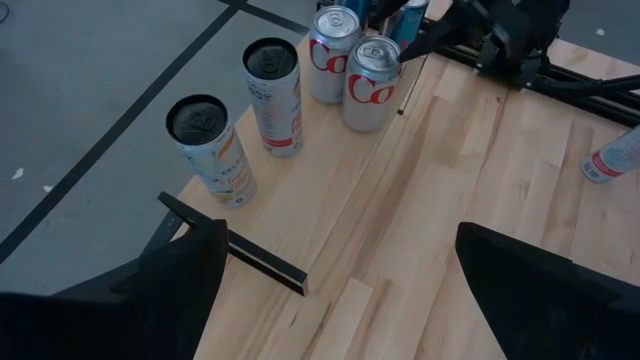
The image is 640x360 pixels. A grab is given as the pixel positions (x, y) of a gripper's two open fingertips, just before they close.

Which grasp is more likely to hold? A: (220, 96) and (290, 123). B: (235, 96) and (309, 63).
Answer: B

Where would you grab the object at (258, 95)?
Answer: [[236, 83], [309, 75]]

